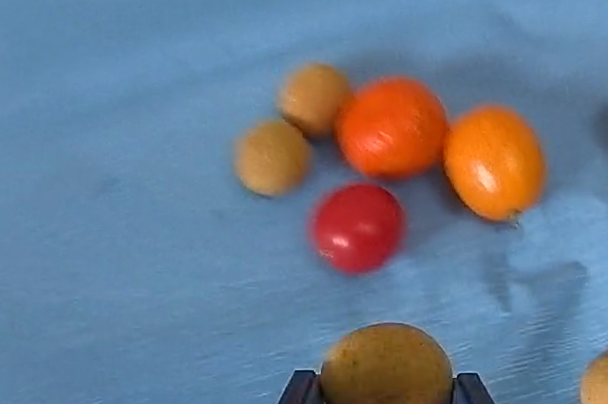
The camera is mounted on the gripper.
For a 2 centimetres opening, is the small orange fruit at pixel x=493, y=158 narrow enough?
no

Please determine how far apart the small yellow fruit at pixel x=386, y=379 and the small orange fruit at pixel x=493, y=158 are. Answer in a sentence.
As the crow flies, the small yellow fruit at pixel x=386, y=379 to the small orange fruit at pixel x=493, y=158 is 11.9 centimetres.

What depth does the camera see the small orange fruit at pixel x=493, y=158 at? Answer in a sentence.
As far as I can tell, the small orange fruit at pixel x=493, y=158 is 23.8 centimetres from the camera.

